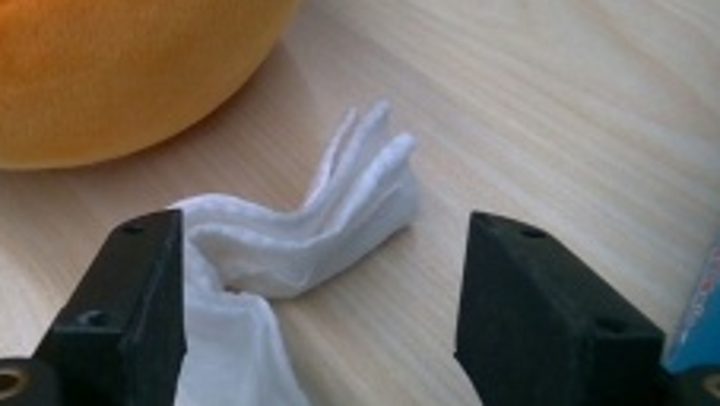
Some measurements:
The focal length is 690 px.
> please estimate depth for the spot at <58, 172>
17.7 centimetres
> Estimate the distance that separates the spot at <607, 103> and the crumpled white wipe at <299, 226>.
9.5 centimetres
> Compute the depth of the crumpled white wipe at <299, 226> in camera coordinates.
14.4 centimetres
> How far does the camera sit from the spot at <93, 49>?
13.2 centimetres
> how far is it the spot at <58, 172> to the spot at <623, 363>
15.2 centimetres
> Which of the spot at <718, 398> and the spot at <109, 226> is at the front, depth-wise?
the spot at <718, 398>
